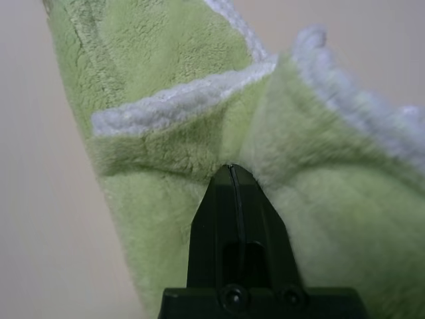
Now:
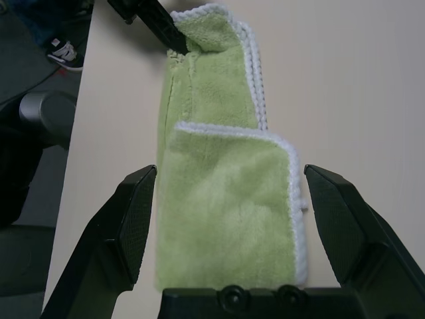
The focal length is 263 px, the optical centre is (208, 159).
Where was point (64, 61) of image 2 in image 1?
out of view
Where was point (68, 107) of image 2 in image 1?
out of view
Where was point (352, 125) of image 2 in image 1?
out of view
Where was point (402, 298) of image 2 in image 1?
on the gripper
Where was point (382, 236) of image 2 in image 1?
on the gripper
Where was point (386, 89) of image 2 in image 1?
out of view
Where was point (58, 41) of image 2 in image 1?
out of view
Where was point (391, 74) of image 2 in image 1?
out of view
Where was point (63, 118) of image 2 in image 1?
out of view
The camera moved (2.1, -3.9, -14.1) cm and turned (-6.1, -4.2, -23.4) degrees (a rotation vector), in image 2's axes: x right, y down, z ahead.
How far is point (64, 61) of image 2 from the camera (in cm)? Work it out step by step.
Same point in image 1: out of view, so can't triangulate
Depth by eye ~ 127.2 cm
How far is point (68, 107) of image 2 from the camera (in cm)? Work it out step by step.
Same point in image 1: out of view, so can't triangulate
Depth by eye ~ 46.7 cm
